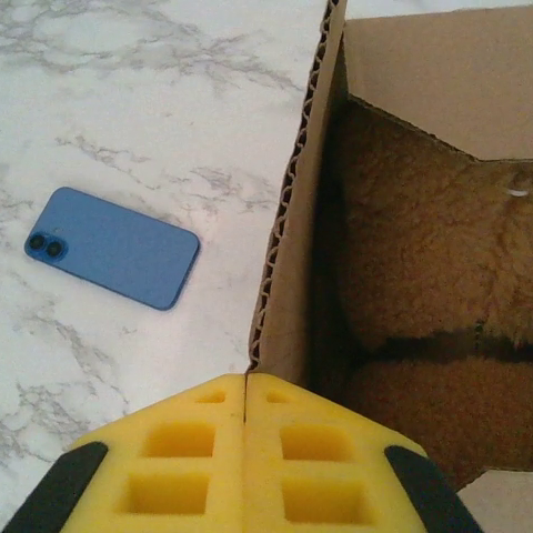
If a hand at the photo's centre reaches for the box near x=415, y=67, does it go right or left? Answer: right
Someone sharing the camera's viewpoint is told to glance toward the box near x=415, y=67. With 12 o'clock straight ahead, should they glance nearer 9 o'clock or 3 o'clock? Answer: 3 o'clock
